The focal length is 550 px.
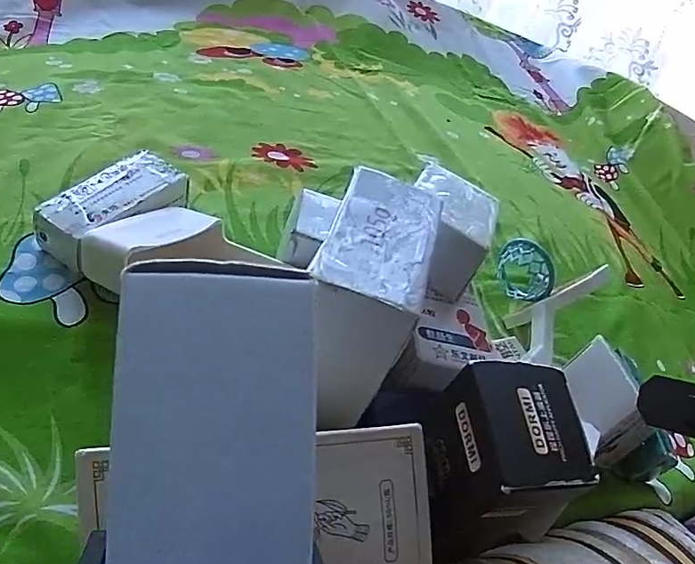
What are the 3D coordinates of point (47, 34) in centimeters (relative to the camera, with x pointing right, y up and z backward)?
(-24.7, 24.2, -41.3)

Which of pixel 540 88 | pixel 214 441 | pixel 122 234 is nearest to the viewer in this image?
pixel 214 441

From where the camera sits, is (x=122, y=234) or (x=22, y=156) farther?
(x=22, y=156)

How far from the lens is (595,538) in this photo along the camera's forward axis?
20.3 cm

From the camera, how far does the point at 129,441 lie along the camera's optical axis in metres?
0.08

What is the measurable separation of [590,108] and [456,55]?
178 millimetres

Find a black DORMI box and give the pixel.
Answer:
(511, 451)

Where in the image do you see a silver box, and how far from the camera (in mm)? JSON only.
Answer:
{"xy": [377, 246], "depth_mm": 168}

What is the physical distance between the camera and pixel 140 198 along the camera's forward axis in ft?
0.80

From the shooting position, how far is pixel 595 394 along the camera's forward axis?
0.23 meters

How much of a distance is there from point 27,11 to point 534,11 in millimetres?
700

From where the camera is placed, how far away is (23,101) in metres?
0.32

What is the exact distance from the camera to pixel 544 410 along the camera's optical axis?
158mm

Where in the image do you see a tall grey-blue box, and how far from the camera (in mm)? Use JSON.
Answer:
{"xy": [213, 464], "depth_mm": 85}

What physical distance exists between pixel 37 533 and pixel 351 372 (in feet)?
0.39

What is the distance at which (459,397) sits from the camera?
0.16m

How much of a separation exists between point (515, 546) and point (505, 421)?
0.278 ft

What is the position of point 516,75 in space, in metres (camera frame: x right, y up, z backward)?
(0.236, 0.278, -0.675)

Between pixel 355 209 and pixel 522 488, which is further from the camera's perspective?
pixel 355 209

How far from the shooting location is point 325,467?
139 millimetres
